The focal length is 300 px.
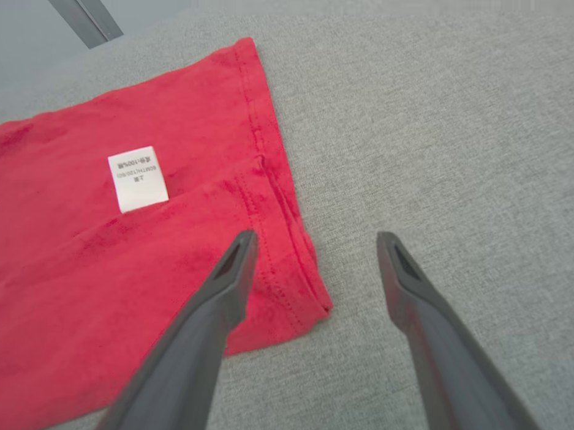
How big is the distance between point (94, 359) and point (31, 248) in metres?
0.094

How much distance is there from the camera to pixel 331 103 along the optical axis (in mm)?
195

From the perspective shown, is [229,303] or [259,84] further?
[259,84]

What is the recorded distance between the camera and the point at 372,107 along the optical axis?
7.34 inches

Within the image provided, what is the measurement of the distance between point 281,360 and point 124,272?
0.097 m

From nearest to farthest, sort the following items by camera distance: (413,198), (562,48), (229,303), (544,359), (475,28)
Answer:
(229,303), (544,359), (413,198), (562,48), (475,28)

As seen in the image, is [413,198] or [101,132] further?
[101,132]

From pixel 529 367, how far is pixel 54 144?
0.325 meters

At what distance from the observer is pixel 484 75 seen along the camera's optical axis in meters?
0.181

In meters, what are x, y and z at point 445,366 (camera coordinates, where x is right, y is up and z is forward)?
(0.033, -0.031, 0.060)

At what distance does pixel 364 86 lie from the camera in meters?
0.196

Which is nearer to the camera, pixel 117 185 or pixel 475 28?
pixel 117 185

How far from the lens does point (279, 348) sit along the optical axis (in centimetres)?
13.9

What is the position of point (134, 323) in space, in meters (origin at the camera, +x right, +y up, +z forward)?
(-0.075, -0.054, 0.152)

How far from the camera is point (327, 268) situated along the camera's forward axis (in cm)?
14.8

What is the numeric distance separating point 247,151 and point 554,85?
0.622 feet

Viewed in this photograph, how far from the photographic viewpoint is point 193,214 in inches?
6.56

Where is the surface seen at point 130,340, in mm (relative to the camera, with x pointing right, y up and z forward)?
(-75, -61, 149)

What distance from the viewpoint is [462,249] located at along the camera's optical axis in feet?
0.454

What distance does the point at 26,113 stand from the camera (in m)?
0.285

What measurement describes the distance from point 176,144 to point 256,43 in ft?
0.381

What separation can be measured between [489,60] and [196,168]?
20.3cm

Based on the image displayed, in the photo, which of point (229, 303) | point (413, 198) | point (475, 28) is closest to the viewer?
point (229, 303)
